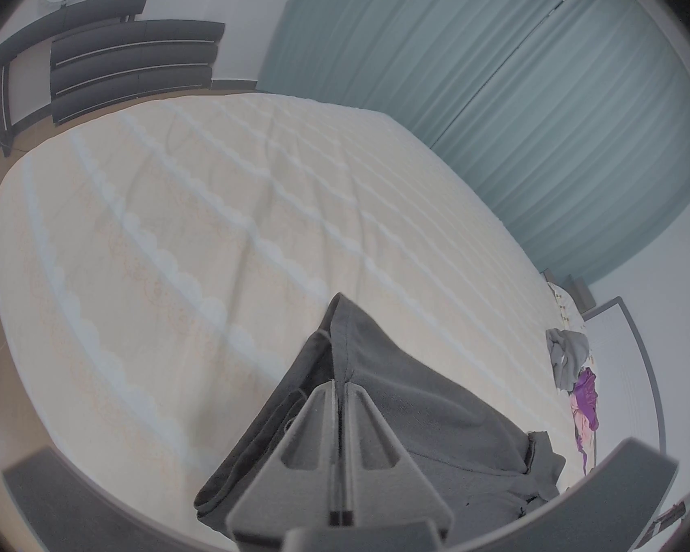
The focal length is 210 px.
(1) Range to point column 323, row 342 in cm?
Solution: 15.7 centimeters
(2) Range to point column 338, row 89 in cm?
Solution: 127.0 centimeters
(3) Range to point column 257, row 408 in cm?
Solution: 11.8 centimeters
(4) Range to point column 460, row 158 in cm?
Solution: 119.3 centimeters
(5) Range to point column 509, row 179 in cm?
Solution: 110.3 centimeters
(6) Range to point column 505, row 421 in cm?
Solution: 20.7 centimeters
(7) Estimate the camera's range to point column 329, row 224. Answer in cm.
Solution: 24.3 centimeters
